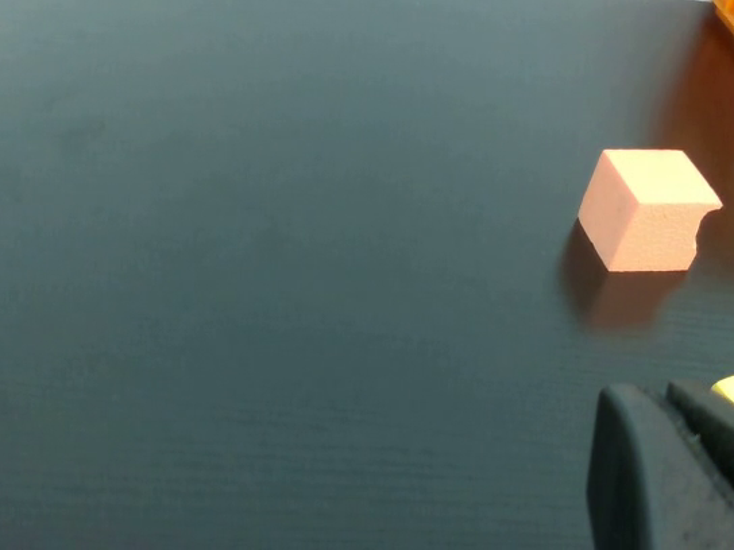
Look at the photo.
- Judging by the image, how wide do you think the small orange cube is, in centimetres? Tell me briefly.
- It measures about 5.5 centimetres.
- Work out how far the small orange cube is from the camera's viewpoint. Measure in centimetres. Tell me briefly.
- Around 32.5 centimetres.
